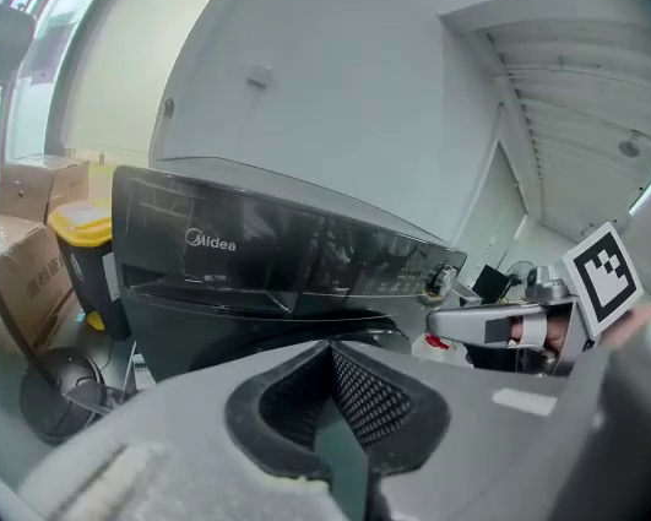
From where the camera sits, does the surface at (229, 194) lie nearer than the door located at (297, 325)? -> Yes
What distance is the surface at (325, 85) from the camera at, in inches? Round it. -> Around 27 inches.
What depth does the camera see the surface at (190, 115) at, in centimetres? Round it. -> About 54 centimetres.
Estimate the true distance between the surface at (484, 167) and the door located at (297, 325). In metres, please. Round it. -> I get 2.28 metres.
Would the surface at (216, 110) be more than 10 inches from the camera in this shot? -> Yes
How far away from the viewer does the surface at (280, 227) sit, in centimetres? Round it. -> Approximately 17 centimetres.
